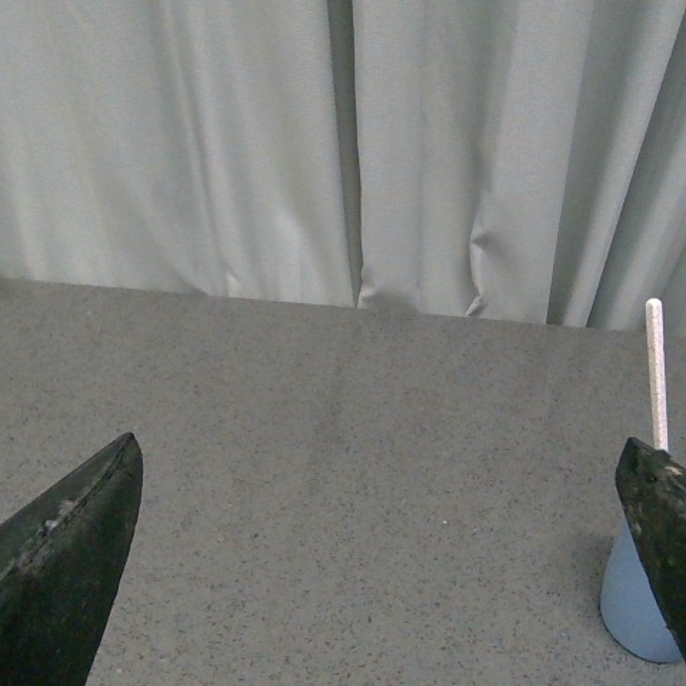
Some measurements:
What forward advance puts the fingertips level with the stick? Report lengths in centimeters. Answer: 18.2 centimeters
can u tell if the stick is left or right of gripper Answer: right
